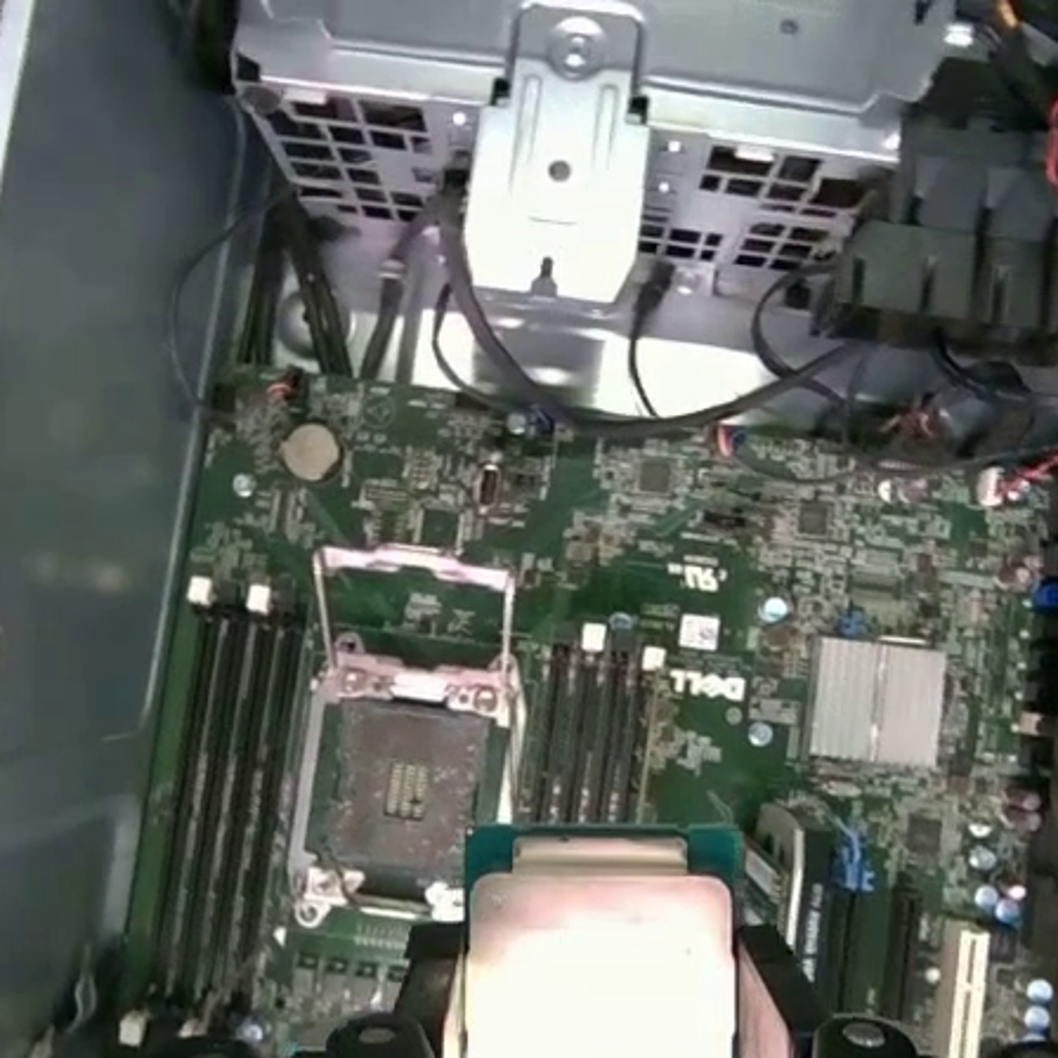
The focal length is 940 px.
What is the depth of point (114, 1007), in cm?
31.9
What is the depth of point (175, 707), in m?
0.329
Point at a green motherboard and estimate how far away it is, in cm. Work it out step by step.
Position in the image: (752, 650)
Edges: (163, 702), (1004, 795)
Apparent size = sqrt((1004 - 163)^2 + (795 - 702)^2) = 846 px
Physical size ≈ 29.8 cm
Distance from the camera = focal length * physical size / apparent size = 940 * 29.8 / 846 = 33.1 cm
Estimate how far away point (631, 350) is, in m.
0.346
